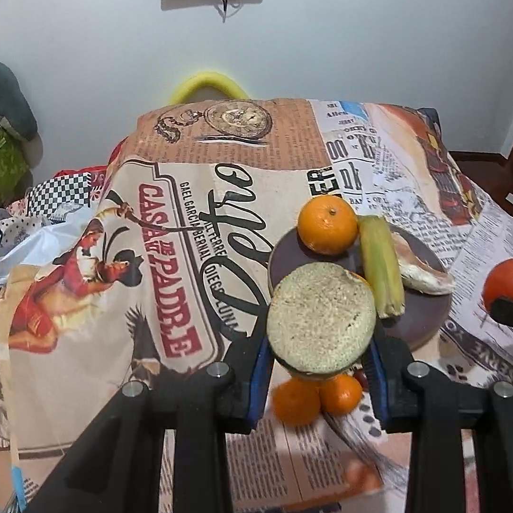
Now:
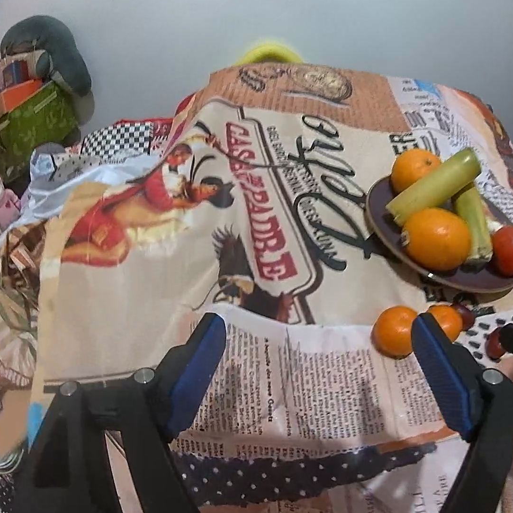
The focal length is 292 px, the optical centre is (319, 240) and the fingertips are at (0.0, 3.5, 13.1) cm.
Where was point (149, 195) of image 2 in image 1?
[68, 282]
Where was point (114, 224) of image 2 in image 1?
[44, 313]
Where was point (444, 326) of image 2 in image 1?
[343, 395]
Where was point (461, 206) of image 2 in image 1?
[368, 256]
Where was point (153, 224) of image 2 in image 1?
[73, 311]
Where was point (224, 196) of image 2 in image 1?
[133, 274]
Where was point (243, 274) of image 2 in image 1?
[150, 357]
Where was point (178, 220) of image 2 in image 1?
[93, 305]
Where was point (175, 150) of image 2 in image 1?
[88, 229]
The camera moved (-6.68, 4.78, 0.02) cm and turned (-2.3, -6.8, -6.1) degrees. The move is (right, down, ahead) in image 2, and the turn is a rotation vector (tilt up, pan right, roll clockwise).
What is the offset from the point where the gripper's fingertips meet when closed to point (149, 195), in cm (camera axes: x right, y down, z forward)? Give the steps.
Same point in image 1: (68, 282)
Lens distortion: too large to triangulate
Estimated depth ≈ 23.1 cm
Right of the camera ≈ -15.5 cm
Down from the camera ≈ -4.1 cm
Offset = (right, down, depth) - fingertips = (-15.5, -4.1, 23.1) - (0.0, 3.5, 13.1) = (-15.5, -7.6, 10.0) cm
If I closed now, would that point be between the fingertips? no
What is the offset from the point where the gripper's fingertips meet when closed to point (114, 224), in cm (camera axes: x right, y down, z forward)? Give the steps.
Same point in image 1: (44, 313)
Lens distortion: too large to triangulate
Estimated depth ≈ 20.6 cm
Right of the camera ≈ -17.6 cm
Down from the camera ≈ -1.3 cm
Offset = (right, down, depth) - fingertips = (-17.6, -1.3, 20.6) - (0.0, 3.5, 13.1) = (-17.6, -4.8, 7.5) cm
If I closed now, would that point be between the fingertips? no
